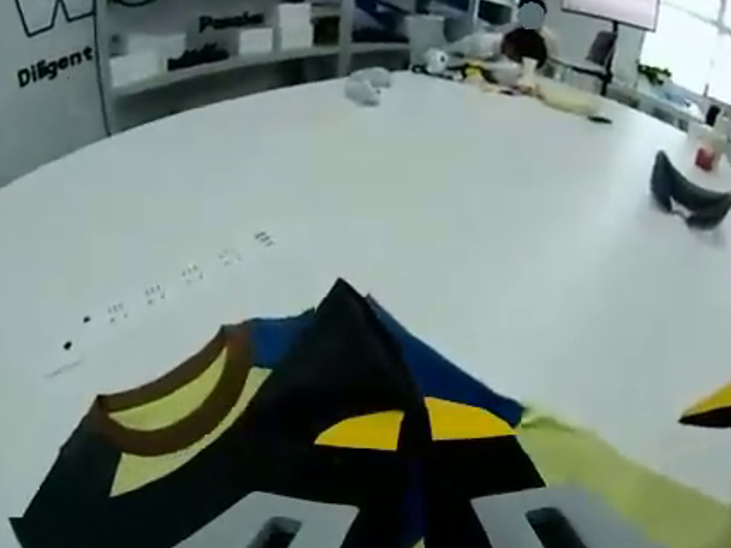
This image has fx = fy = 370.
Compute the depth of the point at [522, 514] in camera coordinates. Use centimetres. About 5.0 cm
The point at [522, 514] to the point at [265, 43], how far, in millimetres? About 2317 mm
